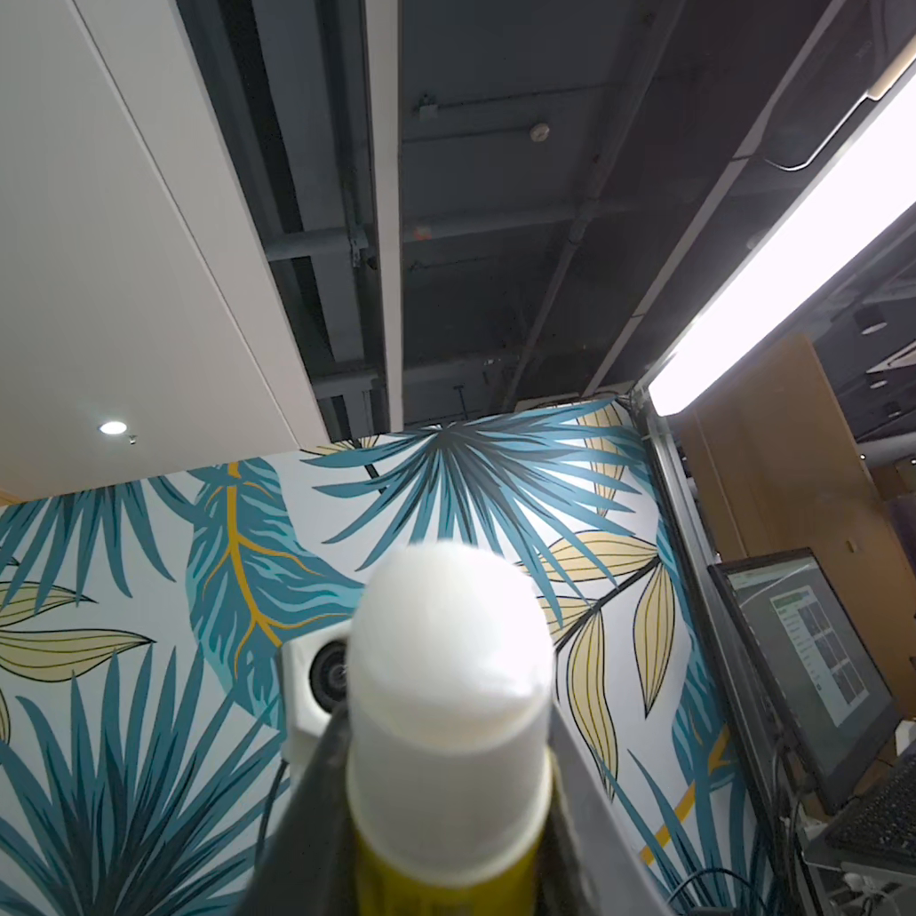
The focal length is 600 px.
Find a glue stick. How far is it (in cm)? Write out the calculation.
Location: (449, 663)
Endpoints: (352, 731), (548, 732)
Apparent span = sqrt((548 - 352)^2 + (732 - 731)^2) = 196 px
Real span ≈ 2.0 cm
Distance from the camera = focal length * real span / apparent span = 600 * 2.0 / 196 = 6.1 cm
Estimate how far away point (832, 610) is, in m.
0.824
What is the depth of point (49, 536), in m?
0.775
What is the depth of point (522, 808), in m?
0.064
